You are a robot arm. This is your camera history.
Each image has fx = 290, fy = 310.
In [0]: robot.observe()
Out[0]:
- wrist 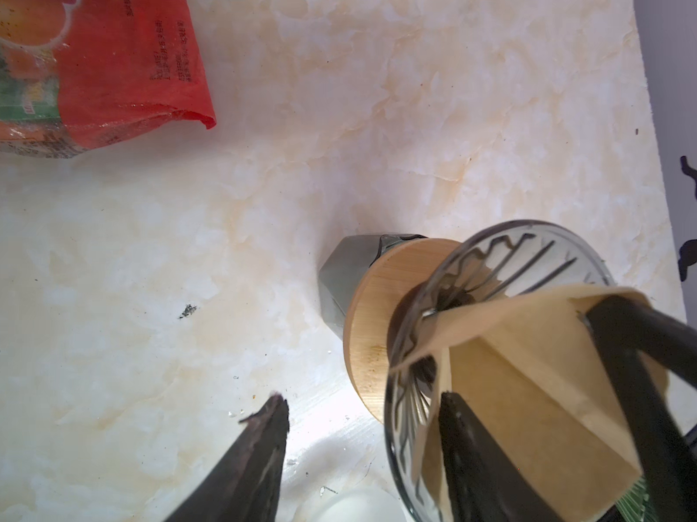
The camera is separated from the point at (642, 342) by 8.3 centimetres.
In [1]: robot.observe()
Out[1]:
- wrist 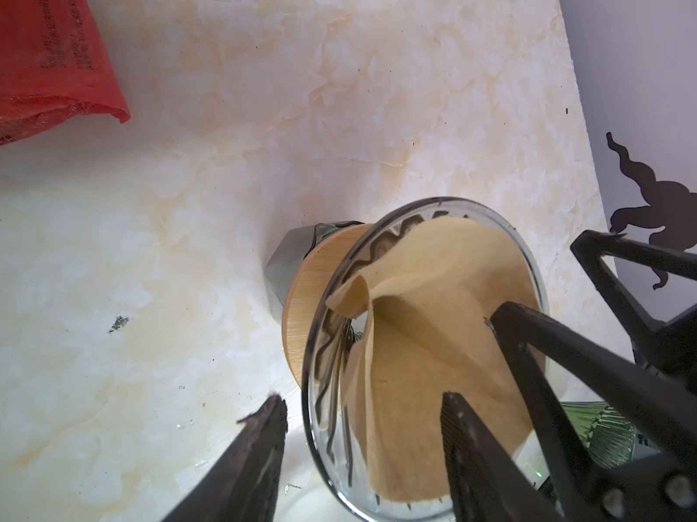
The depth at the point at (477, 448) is 7.0 centimetres.
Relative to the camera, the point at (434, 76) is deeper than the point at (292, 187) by 4.8 centimetres.
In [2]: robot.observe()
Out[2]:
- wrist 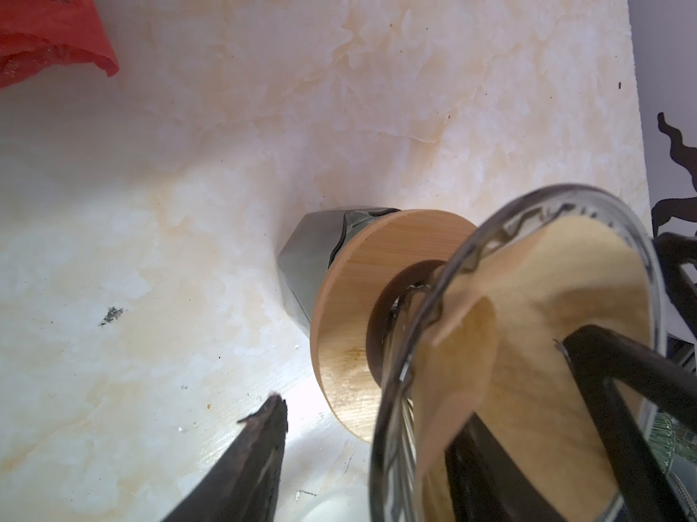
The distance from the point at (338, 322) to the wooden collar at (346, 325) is 0.3 centimetres.
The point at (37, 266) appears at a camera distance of 16.3 centimetres.
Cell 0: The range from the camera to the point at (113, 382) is 21.0 centimetres.
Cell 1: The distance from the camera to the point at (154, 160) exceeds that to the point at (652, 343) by 4.7 centimetres.
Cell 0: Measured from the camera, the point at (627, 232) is 35.0 centimetres away.
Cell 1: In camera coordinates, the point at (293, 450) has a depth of 25.5 centimetres.
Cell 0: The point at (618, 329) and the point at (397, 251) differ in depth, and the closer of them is the point at (618, 329).
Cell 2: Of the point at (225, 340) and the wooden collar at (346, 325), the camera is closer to the wooden collar at (346, 325).
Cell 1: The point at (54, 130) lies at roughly 18.6 centimetres from the camera.
